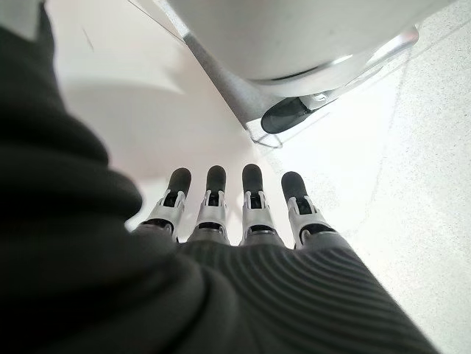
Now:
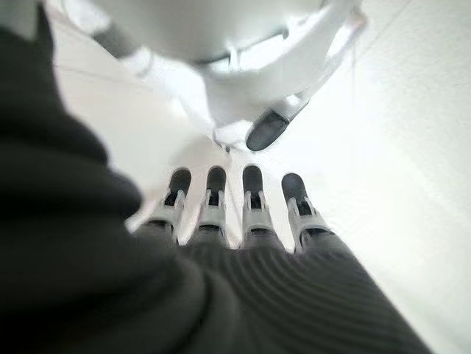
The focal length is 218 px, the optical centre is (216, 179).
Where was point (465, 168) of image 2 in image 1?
out of view
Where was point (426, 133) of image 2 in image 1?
[448, 159]
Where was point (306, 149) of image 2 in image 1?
[321, 144]
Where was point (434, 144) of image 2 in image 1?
[453, 174]
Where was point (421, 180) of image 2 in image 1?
[428, 206]
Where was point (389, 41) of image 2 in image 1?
[438, 55]
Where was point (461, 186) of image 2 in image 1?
[467, 223]
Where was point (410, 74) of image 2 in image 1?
[450, 94]
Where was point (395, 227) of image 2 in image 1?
[387, 246]
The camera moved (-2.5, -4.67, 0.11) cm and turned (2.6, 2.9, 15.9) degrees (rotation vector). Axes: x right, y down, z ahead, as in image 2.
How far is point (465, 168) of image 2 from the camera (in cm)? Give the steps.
Same point in image 1: out of view, so can't triangulate
Depth ≈ 46.6 cm
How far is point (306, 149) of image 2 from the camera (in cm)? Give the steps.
Same point in image 1: (321, 144)
Lens distortion: small
Without the rotation = (321, 144) rotated by (-2.6, -2.9, -15.9) degrees = (295, 130)
Shift in y = 130 - 149 = -19 px
Pixels from centre = 130 - 179 = -49 px
Depth = (focal length × move down - pixels from centre × move ahead) / shift = (218 × (-4.67) - (-49) × 0.11) / (-19) = (-1018.06 - (-5.39)) / (-19) = -1012.67 / (-19) = 53.3 cm
